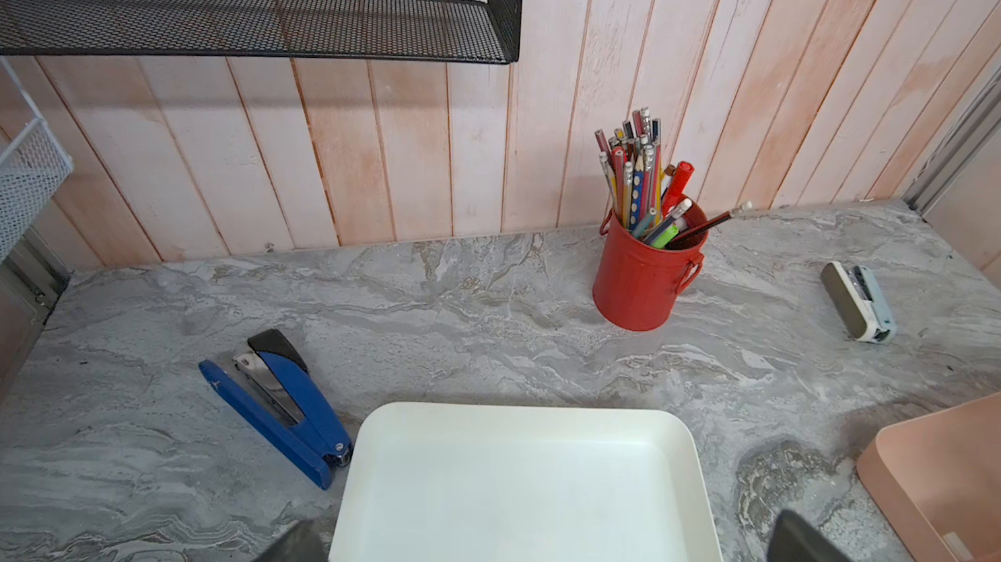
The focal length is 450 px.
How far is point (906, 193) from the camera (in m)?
0.74
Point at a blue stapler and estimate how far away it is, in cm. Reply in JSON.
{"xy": [299, 425], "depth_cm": 35.6}
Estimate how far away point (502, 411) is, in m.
0.38
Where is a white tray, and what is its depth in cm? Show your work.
Location: (528, 543)
Edges: (334, 536), (716, 536)
Span in pixels = 716 − 334 = 382 px
True span ≈ 27.1 cm
Distance from the camera = focal length × true span / span in pixels = 450 × 27.1 / 382 = 31.9 cm
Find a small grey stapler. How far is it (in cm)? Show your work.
Location: (855, 294)
Edges: (840, 262), (880, 342)
Span in pixels = √((880 − 840)² + (342 − 262)²) = 89 px
True span ≈ 9.7 cm
Distance from the camera = focal length × true span / span in pixels = 450 × 9.7 / 89 = 49.0 cm
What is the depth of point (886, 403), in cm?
46.1
